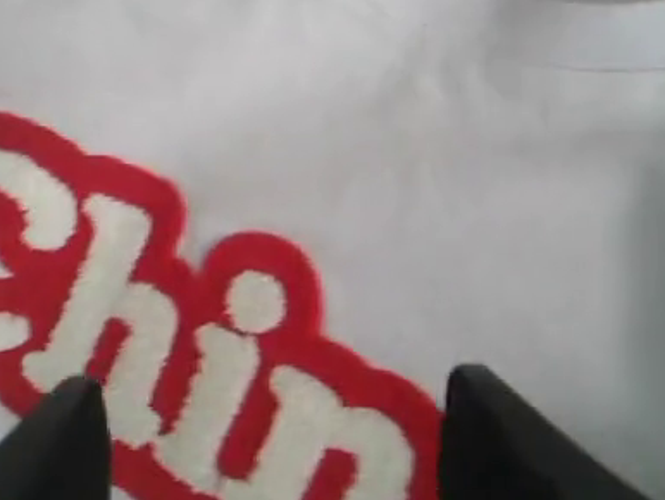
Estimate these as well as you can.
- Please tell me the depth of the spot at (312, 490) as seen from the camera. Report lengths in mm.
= 229
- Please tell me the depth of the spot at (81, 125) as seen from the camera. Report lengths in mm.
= 263
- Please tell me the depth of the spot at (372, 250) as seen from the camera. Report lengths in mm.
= 234
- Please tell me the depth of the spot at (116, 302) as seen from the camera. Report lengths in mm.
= 255
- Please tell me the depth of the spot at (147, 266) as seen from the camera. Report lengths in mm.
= 254
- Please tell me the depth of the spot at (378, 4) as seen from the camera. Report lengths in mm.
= 237
